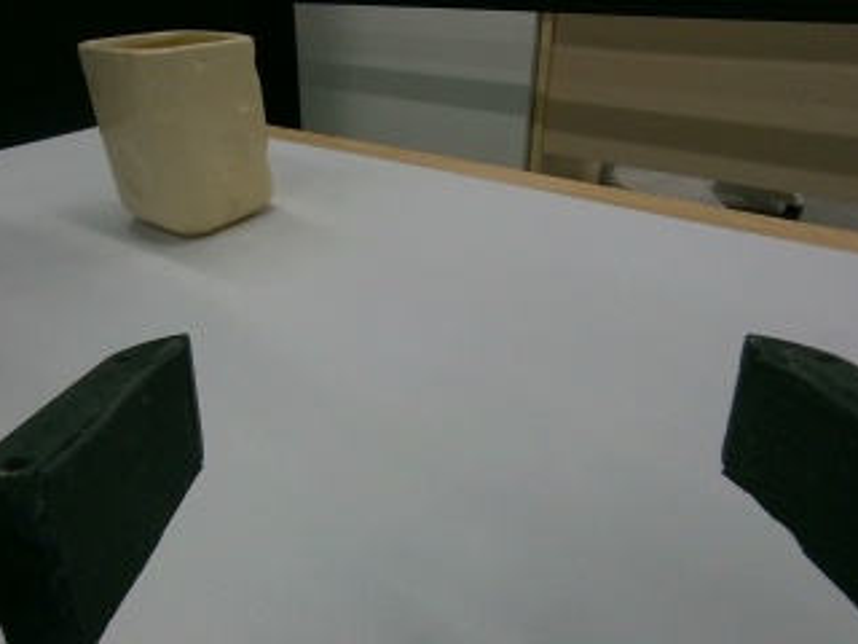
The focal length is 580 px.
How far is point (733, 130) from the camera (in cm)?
125.6
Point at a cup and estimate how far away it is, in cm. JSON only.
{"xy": [180, 130], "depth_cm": 32.6}
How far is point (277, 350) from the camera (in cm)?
26.2
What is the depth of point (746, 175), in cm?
128.8
